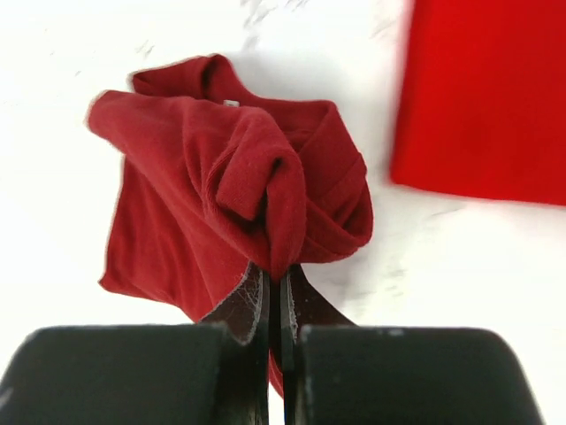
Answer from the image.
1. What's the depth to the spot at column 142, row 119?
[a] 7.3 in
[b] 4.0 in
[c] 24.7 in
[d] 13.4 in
a
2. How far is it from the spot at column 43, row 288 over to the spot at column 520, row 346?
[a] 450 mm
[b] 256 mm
a
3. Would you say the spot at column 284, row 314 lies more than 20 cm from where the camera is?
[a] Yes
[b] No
b
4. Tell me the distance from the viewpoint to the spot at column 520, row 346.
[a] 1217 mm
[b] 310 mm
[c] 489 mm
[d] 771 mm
b
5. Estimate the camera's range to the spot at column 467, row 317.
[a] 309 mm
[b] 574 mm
a
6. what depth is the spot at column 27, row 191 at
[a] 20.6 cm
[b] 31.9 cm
b
